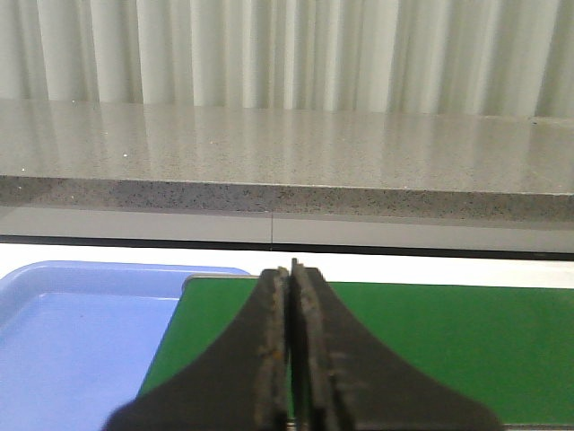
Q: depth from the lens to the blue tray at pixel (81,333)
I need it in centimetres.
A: 42.4 centimetres, roughly.
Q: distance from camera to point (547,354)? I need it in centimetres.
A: That's 31.1 centimetres.
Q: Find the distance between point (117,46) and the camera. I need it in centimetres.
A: Approximately 109.5 centimetres.
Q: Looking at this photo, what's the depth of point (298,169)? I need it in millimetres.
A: The depth is 633 millimetres.
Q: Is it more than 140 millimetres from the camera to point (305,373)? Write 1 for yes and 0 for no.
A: 0
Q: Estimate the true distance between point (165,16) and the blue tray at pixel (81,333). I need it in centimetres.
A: Around 85.7 centimetres, point to point.
